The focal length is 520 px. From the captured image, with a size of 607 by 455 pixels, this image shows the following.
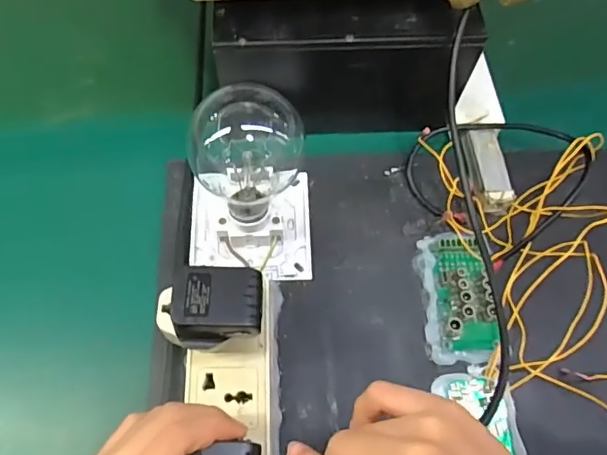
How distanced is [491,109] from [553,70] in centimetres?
64.7

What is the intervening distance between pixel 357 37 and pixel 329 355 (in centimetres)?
21.2

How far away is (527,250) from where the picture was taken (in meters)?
0.37

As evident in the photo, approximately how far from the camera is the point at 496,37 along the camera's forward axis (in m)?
1.04

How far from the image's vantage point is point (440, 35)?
1.124 ft

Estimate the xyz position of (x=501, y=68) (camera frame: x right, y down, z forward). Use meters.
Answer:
(0.387, -0.311, 1.035)

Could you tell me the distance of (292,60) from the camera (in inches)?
17.04

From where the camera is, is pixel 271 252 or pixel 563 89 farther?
pixel 563 89

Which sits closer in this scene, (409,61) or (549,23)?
(409,61)

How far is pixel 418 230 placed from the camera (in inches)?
15.58

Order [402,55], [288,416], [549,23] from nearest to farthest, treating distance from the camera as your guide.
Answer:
[288,416] → [402,55] → [549,23]

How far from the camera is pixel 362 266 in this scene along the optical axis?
382mm

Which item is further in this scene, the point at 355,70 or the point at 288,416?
the point at 355,70

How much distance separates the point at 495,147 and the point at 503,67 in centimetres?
72.0

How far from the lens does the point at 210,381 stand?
1.041 feet

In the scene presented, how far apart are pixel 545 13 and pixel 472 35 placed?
0.73 metres

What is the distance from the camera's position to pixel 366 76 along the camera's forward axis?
1.443 ft

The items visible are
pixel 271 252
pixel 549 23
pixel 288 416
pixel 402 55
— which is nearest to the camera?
pixel 288 416

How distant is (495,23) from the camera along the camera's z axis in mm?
1032

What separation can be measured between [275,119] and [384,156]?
0.519ft

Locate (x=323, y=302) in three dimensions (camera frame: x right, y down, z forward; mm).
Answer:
(14, 53, 369)

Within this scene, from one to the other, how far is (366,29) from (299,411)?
0.837ft

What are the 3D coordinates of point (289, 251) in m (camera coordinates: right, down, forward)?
(-0.010, 0.018, 0.381)
